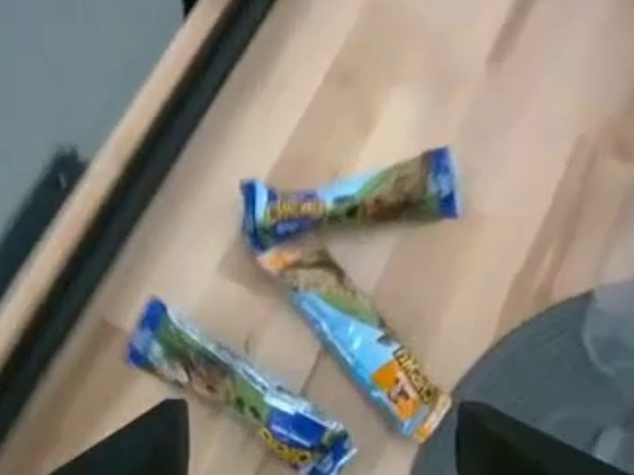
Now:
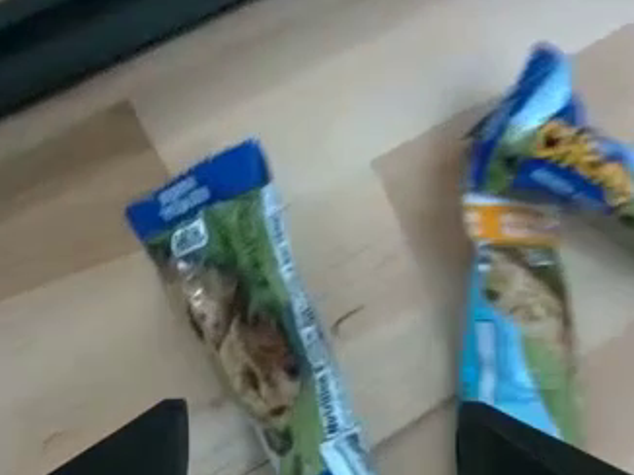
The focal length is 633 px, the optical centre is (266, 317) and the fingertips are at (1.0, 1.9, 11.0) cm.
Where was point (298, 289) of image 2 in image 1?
[207, 340]
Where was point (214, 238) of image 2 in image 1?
[163, 345]
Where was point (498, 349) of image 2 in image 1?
[315, 307]
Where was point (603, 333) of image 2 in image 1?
[379, 267]
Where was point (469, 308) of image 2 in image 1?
[293, 299]
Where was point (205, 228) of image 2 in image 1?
[157, 344]
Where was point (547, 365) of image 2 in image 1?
[339, 299]
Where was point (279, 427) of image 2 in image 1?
[234, 399]
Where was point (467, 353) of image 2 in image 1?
[309, 318]
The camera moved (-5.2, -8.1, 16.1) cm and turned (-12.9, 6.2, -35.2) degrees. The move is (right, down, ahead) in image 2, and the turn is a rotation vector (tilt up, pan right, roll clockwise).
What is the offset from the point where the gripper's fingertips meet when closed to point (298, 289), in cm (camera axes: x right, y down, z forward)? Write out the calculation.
Match in image 1: (207, 340)
Lens distortion: small
With the camera's turn undone = (207, 340) rotated by (12.9, -6.2, 35.2) degrees = (180, 143)
Parallax in y = 143 − 289 = -146 px
Pixels from centre = 143 − 317 = -174 px
Depth = (focal length × move down − pixels from centre × move ahead) ÷ parallax = (633 × (-8.1) − (-174) × 16.1) ÷ (-146) = (-5127.3 − (-2801.4)) ÷ (-146) = -2325.9 ÷ (-146) = 15.9 cm
Right of the camera = (x − centre x) × depth ÷ focal length = (298 − 266) × 15.9 ÷ 633 = 0.8 cm
Down from the camera = (y − centre y) × depth ÷ focal length = (289 − 317) × 15.9 ÷ 633 = -0.7 cm
Offset = (right, down, depth) − fingertips = (0.8, -0.7, 15.9) − (1.0, 1.9, 11.0) = (-0.2, -2.6, 4.9) cm
If I closed now, would that point be between the fingertips? no
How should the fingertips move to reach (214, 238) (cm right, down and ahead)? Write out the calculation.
Match in image 1: (163, 345)
Lens distortion: small
With the camera's turn undone = (163, 345) rotated by (12.9, -6.2, 35.2) degrees = (138, 119)
Parallax in y = 119 − 238 = -119 px
Pixels from centre = 119 − 317 = -198 px
Depth = (focal length × move down − pixels from centre × move ahead) ÷ parallax = (633 × (-8.1) − (-198) × 16.1) ÷ (-119) = (-5127.3 − (-3187.8)) ÷ (-119) = -1939.5 ÷ (-119) = 16.3 cm
Right of the camera = (x − centre x) × depth ÷ focal length = (214 − 266) × 16.3 ÷ 633 = -1.3 cm
Down from the camera = (y − centre y) × depth ÷ focal length = (238 − 317) × 16.3 ÷ 633 = -2.0 cm
Offset = (right, down, depth) − fingertips = (-1.3, -2.0, 16.3) − (1.0, 1.9, 11.0) = (-2.3, -3.9, 5.3) cm
If I closed now, would that point be between the fingertips? no
